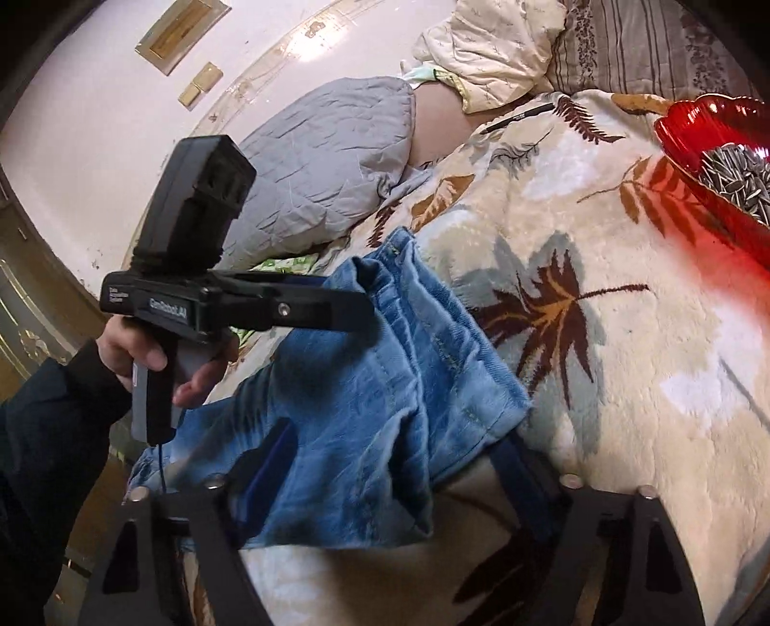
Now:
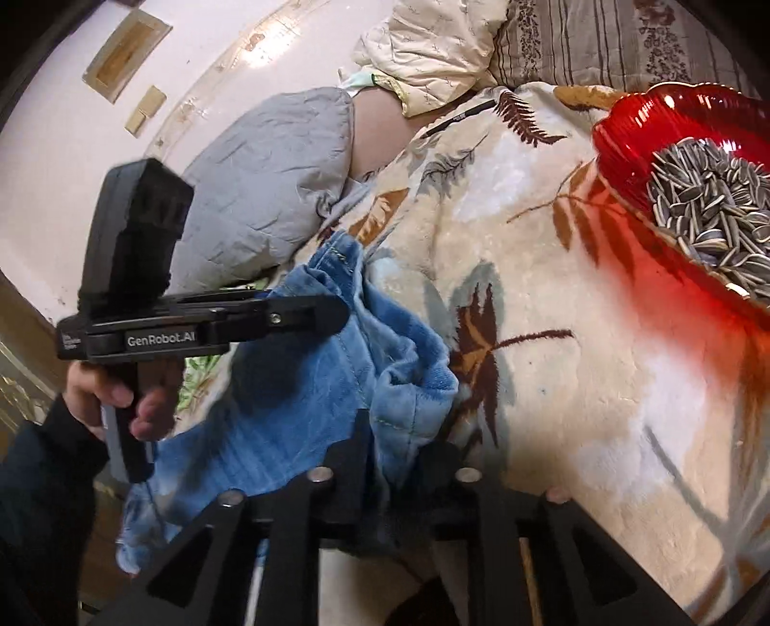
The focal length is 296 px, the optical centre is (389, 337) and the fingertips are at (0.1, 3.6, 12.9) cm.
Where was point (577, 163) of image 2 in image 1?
[636, 158]
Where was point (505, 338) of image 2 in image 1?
[588, 291]
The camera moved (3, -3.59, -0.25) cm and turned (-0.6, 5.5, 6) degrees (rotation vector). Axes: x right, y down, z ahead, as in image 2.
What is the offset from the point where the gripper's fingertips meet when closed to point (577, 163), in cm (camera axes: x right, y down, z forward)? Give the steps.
Match in image 1: (636, 158)
Lens distortion: too large to triangulate
Depth by eye ≈ 16.0 cm
Right of the camera ≈ 14.1 cm
Down from the camera ≈ -13.1 cm
Offset = (right, down, depth) − fingertips = (14.1, -13.1, 16.0) − (0.1, 3.6, 12.9) = (14.0, -16.7, 3.1) cm
Between the fingers? no
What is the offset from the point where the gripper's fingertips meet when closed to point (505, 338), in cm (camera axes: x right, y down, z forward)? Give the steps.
Match in image 1: (588, 291)
Lens distortion: too large to triangulate
Depth by eye ≈ 13.7 cm
Right of the camera ≈ 5.7 cm
Down from the camera ≈ 0.0 cm
Offset = (right, down, depth) − fingertips = (5.7, 0.0, 13.7) − (0.1, 3.6, 12.9) = (5.6, -3.6, 0.8) cm
Between the fingers? no
